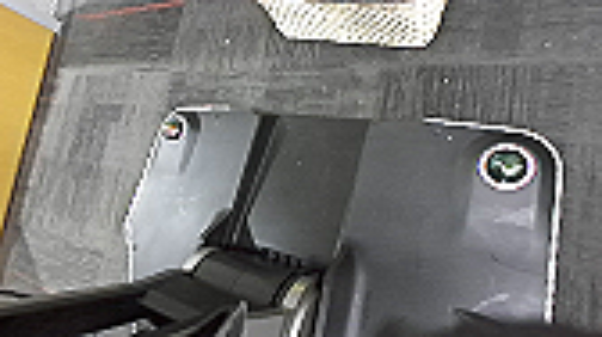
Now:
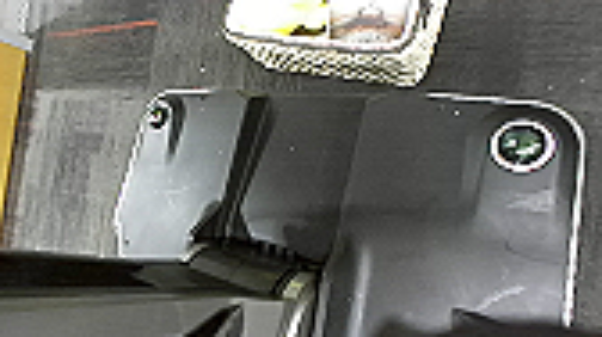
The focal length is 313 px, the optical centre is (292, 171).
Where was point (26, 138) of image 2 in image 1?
[46, 112]
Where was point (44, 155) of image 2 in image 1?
[62, 128]
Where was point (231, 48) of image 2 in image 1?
[253, 22]
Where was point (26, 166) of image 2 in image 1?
[43, 138]
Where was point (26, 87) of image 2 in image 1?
[51, 66]
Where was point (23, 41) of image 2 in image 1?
[52, 23]
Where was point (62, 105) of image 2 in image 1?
[84, 81]
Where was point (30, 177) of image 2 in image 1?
[46, 148]
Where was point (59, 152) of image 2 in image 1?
[77, 124]
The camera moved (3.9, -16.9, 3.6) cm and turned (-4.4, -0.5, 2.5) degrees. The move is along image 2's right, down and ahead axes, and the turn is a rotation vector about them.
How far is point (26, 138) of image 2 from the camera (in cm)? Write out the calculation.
Same point in image 1: (46, 112)
Lens distortion: small
Corrected for the turn = (46, 112) rotated by (4.4, 0.5, -2.5) degrees = (44, 98)
Shift in y = 98 − 138 = -40 px
Pixels from centre = 98 − 171 = -73 px
Depth = (focal length × move down − pixels from centre × move ahead) ÷ shift = (313 × (-16.9) − (-73) × 3.6) ÷ (-40) = (-5289.7 − (-262.8)) ÷ (-40) = -5026.9 ÷ (-40) = 125.7 cm
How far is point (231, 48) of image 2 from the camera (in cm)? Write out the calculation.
Same point in image 1: (253, 22)
Lens distortion: small
Corrected for the turn = (253, 22) rotated by (4.4, 0.5, -2.5) degrees = (247, -7)
Shift in y = -7 − 48 = -55 px
Pixels from centre = -7 − 171 = -178 px
Depth = (focal length × move down − pixels from centre × move ahead) ÷ shift = (313 × (-16.9) − (-178) × 3.6) ÷ (-55) = (-5289.7 − (-640.8)) ÷ (-55) = -4648.9 ÷ (-55) = 84.5 cm
